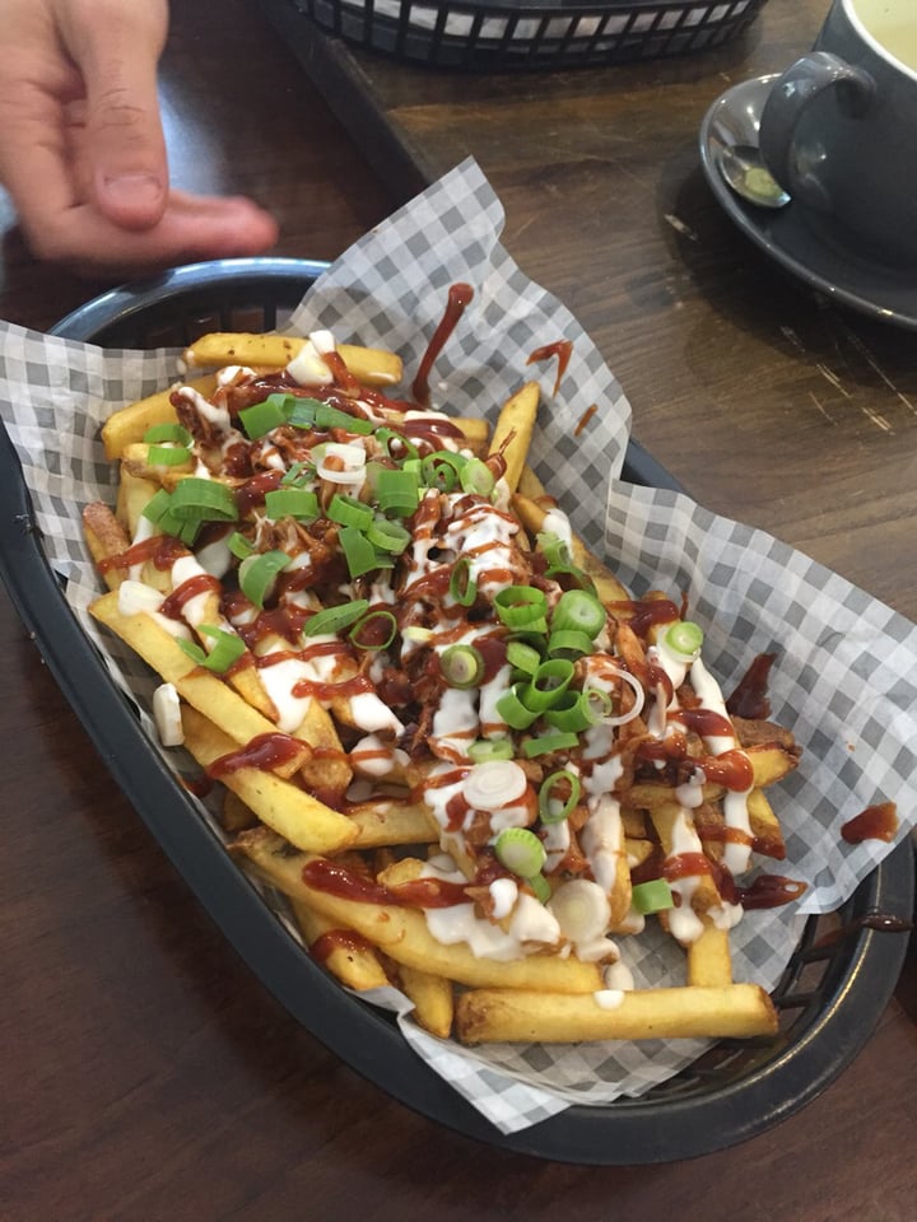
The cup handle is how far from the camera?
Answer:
435 millimetres
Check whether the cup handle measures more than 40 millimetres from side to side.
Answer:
no
